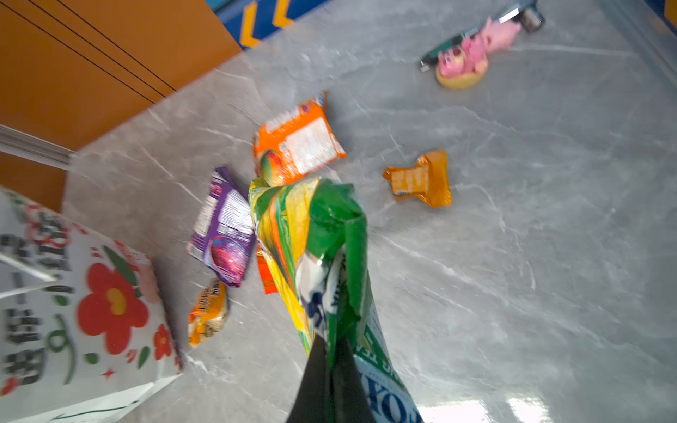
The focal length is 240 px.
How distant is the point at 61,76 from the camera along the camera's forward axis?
50.2 cm

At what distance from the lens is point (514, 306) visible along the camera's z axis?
253 mm

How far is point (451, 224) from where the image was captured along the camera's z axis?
29.3cm

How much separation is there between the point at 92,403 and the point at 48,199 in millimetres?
668

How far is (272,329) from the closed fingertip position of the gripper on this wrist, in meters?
0.28

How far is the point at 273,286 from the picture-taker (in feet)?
1.11

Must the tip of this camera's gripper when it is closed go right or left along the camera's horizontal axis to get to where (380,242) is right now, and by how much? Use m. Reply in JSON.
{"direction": "right", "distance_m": 0.068}

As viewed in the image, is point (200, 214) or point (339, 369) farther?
point (200, 214)

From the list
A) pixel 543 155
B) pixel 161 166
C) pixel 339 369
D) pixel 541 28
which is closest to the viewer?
pixel 339 369

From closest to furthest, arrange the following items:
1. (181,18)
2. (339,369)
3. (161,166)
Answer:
(339,369) < (181,18) < (161,166)

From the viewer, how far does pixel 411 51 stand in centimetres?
37.0

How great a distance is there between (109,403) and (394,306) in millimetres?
349

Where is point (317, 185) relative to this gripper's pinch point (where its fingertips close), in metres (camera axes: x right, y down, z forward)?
(-0.004, -0.058, 0.002)

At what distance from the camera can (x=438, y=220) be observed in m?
0.30

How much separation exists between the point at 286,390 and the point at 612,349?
349mm

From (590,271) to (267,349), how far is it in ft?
1.27

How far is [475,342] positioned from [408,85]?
32.7 centimetres

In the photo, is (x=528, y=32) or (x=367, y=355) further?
(x=528, y=32)

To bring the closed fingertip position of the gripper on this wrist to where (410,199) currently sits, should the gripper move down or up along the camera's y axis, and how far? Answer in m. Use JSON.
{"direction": "up", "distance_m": 0.057}

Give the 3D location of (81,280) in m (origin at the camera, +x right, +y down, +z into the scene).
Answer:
(-0.295, 0.084, 0.281)

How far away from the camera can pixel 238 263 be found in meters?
0.36

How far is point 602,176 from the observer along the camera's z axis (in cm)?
25.3

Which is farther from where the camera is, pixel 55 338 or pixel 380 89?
pixel 380 89

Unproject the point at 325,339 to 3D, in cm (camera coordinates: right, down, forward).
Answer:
(-0.2, 4.3, 8.2)

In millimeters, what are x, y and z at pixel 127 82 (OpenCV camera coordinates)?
(-463, -262, 542)

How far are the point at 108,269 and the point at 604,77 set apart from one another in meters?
0.66

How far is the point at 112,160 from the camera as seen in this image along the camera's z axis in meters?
0.59
